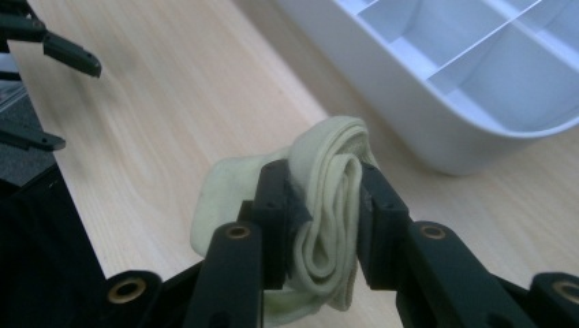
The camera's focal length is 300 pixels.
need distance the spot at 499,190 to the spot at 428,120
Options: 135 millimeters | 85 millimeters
85 millimeters

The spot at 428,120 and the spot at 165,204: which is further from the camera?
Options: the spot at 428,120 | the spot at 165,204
the spot at 165,204

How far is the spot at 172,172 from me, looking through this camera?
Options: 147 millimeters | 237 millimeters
237 millimeters

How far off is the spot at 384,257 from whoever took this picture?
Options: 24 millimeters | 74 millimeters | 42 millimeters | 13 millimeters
74 millimeters

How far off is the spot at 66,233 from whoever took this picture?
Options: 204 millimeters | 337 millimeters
337 millimeters

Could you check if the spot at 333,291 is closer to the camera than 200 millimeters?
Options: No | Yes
Yes

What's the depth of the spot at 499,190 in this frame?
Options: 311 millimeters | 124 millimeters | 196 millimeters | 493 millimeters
196 millimeters

